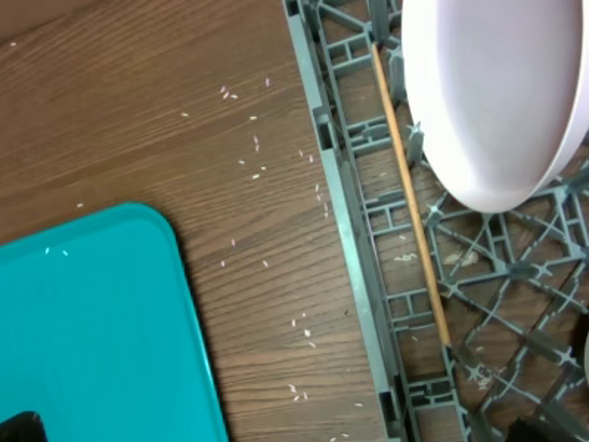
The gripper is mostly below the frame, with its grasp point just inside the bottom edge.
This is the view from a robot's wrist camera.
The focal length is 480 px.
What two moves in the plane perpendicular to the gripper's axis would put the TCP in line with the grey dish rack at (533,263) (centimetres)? Move the gripper 19.2 cm right and 7.7 cm down.
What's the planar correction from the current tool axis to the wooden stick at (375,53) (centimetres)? The alignment correction needed for the wooden stick at (375,53) in the end effector's frame is 7.8 cm right and 6.6 cm up.
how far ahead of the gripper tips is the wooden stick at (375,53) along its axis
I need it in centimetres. Around 34.5 cm forward.
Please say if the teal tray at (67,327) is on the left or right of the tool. Looks like left.
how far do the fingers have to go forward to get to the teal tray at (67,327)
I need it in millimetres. Roughly 338 mm ahead of the tips.
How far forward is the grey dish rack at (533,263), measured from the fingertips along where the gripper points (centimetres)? 25.5 cm.
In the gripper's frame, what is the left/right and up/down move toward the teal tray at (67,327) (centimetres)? Aligning the claw with the teal tray at (67,327) in the tool frame takes 21.2 cm left and 18.6 cm down.
